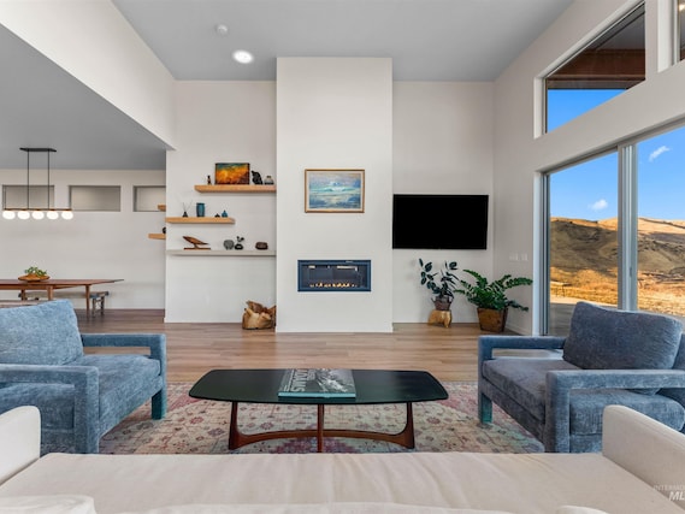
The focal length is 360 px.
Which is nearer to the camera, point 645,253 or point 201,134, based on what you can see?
point 645,253

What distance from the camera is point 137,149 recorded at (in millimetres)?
5586

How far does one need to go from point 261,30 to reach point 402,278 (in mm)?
4000

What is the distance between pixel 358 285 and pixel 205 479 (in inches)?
169

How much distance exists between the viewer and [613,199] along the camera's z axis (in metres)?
3.71

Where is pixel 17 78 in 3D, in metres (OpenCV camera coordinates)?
(-3.07, -1.68, 3.29)

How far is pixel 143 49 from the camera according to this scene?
4.58 metres

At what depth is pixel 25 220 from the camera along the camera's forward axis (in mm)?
6824

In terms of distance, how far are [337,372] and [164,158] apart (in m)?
5.50

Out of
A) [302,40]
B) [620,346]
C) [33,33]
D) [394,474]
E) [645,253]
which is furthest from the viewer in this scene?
[302,40]

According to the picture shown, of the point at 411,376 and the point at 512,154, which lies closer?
the point at 411,376

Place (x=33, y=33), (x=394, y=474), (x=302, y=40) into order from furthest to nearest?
1. (x=302, y=40)
2. (x=33, y=33)
3. (x=394, y=474)

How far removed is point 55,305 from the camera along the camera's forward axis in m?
2.22

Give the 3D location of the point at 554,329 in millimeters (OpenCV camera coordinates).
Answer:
(2687, 922, 4767)

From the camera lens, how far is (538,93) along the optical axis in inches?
192

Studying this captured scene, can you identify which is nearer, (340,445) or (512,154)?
(340,445)

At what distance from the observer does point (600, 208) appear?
12.8ft

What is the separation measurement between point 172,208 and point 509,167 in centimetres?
517

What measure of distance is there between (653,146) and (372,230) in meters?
3.04

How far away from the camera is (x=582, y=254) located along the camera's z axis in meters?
4.20

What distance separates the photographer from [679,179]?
10.1ft

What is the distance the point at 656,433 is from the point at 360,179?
14.6ft

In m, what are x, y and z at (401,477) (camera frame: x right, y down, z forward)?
(0.17, 0.64, 1.06)
